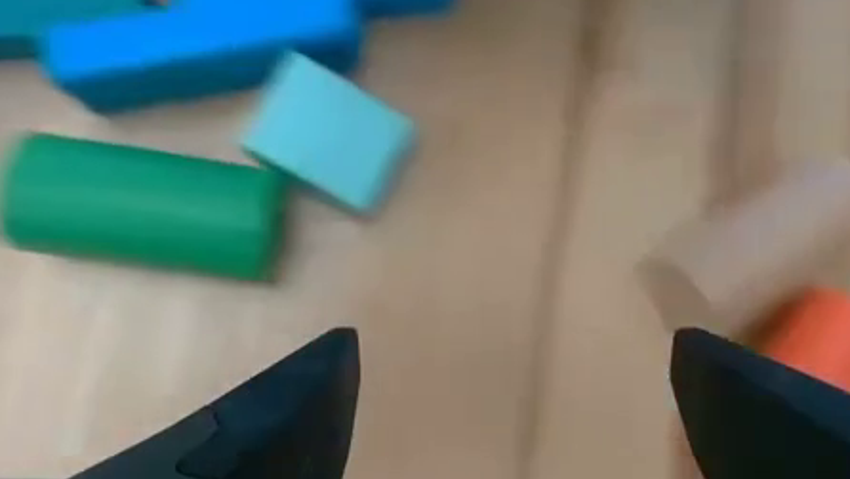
Question: Reading the image from its top edge downward, does the light blue cube at (324, 132) come before the green cylinder at (138, 205)?
A. yes
B. no
Answer: A.

Question: Coming at the light blue cube at (324, 132) from the same side as the green cylinder at (138, 205): is that the left or right in the camera image?
A. left
B. right
Answer: A.

Question: If the gripper swept sideways toward the light blue cube at (324, 132), which of its sides, right or left, would the gripper reach last, as seen from the camera?
A. right
B. left
Answer: B.

Question: Because of the green cylinder at (138, 205), which side of the frame is the safe lane, right or left?
A. right
B. left
Answer: A.

